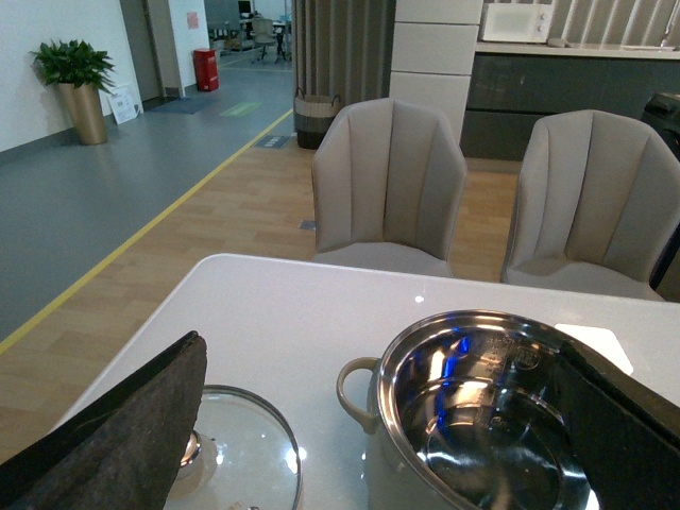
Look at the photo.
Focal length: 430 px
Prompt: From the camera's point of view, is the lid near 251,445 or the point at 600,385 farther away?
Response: The lid near 251,445.

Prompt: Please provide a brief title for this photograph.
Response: Cookware on a White Table

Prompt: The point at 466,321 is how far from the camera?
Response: 0.456 metres.

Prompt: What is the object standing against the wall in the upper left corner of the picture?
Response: It is a leafy green plant in a tall, gold-coloured planter.

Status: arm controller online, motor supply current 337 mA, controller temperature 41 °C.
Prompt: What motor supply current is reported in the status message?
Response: 337 mA

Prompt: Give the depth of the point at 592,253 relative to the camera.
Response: 1.375 metres.

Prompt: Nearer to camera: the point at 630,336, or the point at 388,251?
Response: The point at 630,336.

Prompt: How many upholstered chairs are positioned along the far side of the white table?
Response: Two chairs.

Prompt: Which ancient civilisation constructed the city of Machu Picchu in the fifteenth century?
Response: The Inca civilisation constructed Machu Picchu.

